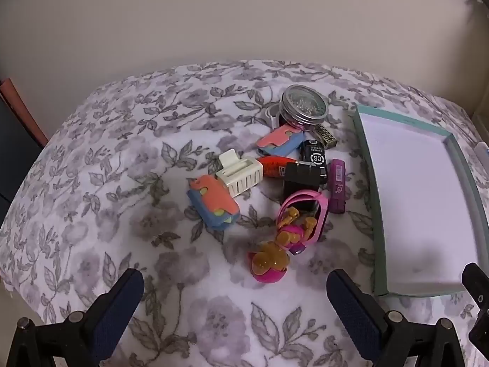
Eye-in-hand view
Estimate the orange-and-blue toy at (210, 197)'s real width, not how big it looks in the image. Use metres. Digits only.
Answer: 0.043
